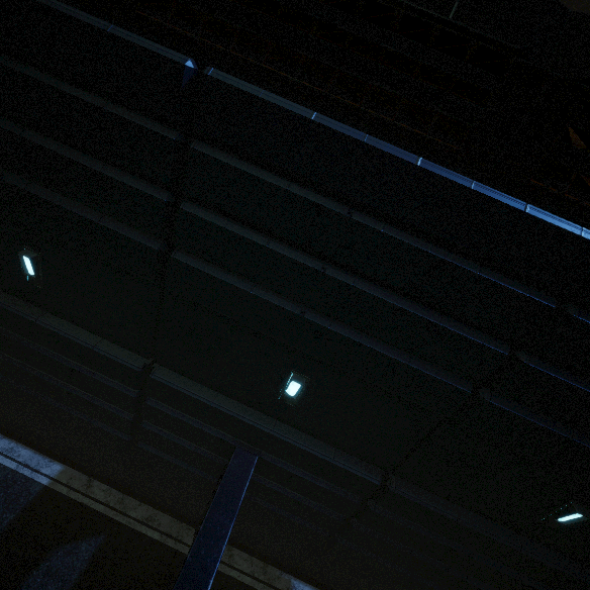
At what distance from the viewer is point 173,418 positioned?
7.74 metres

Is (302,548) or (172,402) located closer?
(172,402)

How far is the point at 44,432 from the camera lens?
32.3 ft

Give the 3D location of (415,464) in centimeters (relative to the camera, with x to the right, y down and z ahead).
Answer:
(258, 364, 691)

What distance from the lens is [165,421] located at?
7856 millimetres

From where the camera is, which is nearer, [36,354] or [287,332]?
[287,332]

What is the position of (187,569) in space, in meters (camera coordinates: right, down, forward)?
(-1.86, 4.75, 5.40)

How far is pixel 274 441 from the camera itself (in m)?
7.28

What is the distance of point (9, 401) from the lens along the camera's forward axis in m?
9.50

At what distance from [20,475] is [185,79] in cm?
1207

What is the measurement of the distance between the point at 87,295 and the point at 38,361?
2.80 m

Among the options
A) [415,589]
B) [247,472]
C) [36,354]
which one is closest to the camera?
[247,472]

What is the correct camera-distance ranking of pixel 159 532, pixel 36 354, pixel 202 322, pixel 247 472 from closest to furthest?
pixel 202 322 < pixel 247 472 < pixel 36 354 < pixel 159 532

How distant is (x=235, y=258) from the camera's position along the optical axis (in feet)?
17.8

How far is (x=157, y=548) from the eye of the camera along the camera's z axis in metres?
9.32

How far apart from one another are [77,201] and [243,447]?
627cm

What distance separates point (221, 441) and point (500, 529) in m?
6.62

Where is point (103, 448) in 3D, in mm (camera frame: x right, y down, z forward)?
(-5791, 4638, 9459)

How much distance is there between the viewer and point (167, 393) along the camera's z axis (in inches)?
290

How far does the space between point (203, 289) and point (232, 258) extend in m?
0.91

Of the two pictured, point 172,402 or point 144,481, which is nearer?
point 172,402

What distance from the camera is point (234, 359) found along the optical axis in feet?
22.1

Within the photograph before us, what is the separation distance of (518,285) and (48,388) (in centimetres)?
1073
